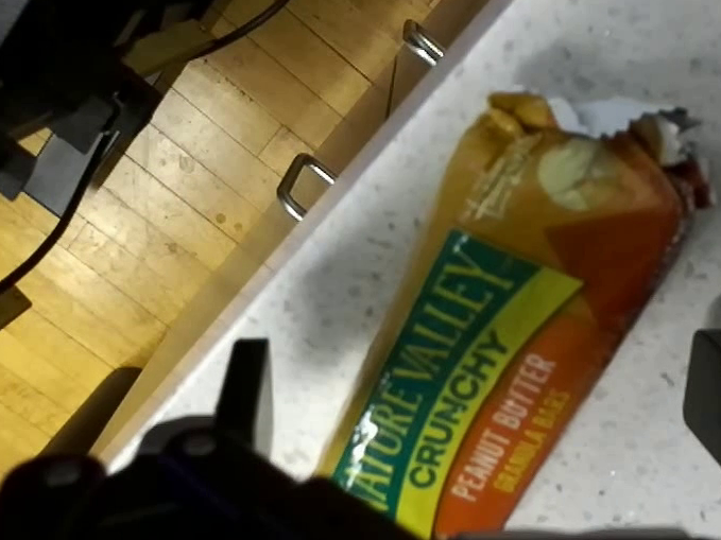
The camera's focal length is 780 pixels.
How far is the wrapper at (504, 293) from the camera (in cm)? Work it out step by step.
Physical size ≈ 4.0 cm
Opposite edges: (420, 241), (610, 359)
Size in the image = sqrt((610 - 420)^2 + (359 - 241)^2) = 224 px
Distance = focal length * physical size / size in the image = 780 * 4.0 / 224 = 13.9 cm
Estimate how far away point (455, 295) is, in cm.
13.9
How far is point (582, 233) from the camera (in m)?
0.132
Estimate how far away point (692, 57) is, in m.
0.144
